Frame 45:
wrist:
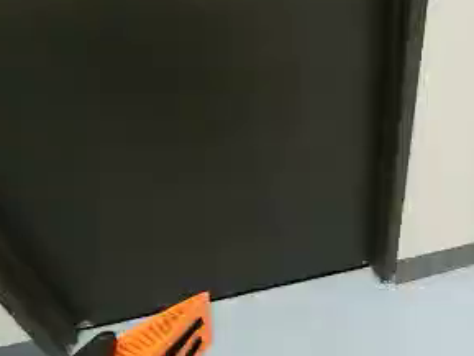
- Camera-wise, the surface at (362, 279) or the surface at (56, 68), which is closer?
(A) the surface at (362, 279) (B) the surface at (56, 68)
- (B) the surface at (56, 68)
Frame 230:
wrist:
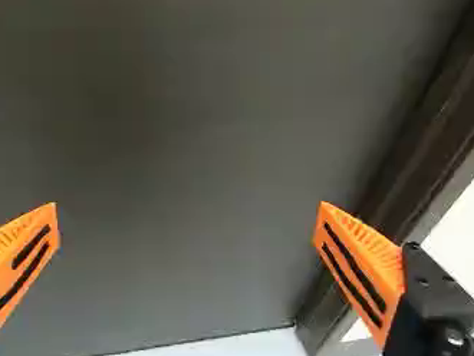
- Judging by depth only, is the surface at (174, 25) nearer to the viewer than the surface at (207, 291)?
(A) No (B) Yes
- (B) Yes
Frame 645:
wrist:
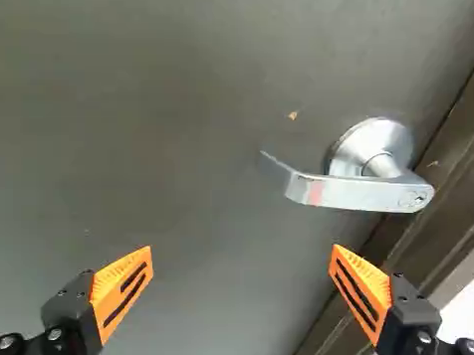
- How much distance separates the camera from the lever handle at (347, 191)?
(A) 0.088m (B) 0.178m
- (B) 0.178m
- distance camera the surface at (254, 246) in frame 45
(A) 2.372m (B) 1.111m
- (B) 1.111m
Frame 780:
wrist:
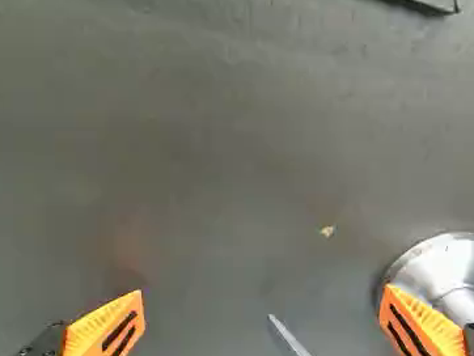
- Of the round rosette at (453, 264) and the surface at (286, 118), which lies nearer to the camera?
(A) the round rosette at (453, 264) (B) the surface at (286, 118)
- (B) the surface at (286, 118)
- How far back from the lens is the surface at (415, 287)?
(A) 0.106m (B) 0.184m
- (B) 0.184m
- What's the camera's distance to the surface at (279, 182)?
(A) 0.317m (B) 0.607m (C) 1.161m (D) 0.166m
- (D) 0.166m
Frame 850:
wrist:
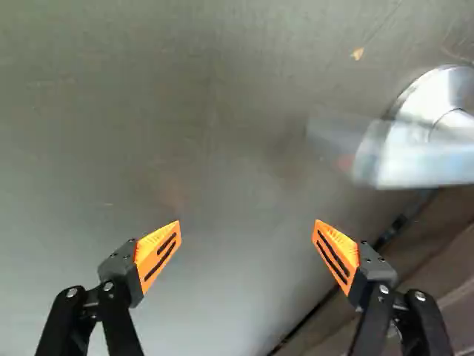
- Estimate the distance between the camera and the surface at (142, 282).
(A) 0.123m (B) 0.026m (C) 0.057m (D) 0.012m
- (A) 0.123m
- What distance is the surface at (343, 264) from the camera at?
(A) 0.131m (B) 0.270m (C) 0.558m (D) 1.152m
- (A) 0.131m
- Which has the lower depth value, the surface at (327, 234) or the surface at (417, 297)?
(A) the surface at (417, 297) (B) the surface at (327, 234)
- (A) the surface at (417, 297)
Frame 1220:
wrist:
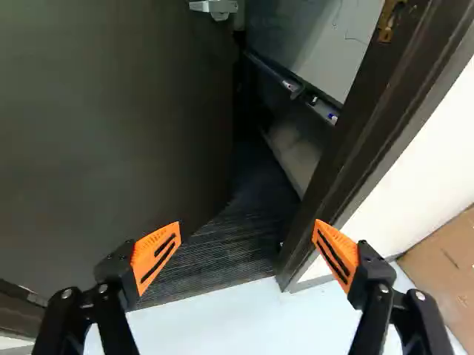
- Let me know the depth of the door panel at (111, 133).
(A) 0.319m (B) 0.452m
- (B) 0.452m
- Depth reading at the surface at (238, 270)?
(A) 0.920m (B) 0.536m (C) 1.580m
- (A) 0.920m
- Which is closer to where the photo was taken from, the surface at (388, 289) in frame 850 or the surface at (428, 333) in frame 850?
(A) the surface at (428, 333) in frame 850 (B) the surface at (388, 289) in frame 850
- (A) the surface at (428, 333) in frame 850
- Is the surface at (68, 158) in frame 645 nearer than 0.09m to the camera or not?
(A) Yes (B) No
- (B) No
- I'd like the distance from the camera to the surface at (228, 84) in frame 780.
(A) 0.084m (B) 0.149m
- (B) 0.149m
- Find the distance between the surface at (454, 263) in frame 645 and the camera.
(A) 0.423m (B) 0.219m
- (B) 0.219m
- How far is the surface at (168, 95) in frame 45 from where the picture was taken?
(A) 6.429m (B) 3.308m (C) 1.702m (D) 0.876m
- (D) 0.876m
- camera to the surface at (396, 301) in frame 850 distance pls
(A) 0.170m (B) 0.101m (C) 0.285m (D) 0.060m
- (B) 0.101m
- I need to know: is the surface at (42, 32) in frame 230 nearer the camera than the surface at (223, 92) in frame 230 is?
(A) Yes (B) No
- (A) Yes
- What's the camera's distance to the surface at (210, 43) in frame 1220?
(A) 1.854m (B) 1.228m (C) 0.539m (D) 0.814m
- (C) 0.539m
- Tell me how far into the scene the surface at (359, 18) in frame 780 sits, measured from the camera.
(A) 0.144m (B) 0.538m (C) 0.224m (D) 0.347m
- (A) 0.144m
